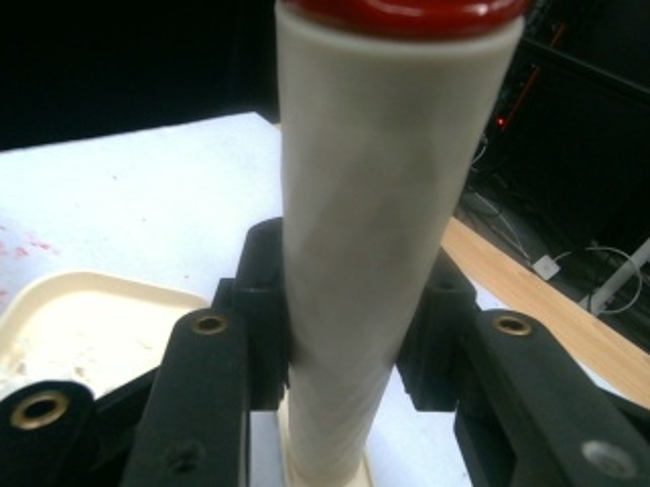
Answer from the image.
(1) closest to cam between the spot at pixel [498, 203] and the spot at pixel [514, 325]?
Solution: spot at pixel [514, 325]
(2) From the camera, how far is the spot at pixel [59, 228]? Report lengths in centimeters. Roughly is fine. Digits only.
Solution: 30
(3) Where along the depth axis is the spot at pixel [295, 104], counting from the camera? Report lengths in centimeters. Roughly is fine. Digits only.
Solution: 5
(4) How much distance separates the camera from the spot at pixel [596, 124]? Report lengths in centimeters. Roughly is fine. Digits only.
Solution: 152
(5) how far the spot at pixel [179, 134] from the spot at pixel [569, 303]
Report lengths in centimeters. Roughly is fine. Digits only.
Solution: 41
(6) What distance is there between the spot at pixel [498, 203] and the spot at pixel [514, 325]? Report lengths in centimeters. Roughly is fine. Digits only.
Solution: 198
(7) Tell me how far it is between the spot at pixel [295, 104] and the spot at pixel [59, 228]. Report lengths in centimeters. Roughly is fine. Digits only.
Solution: 31
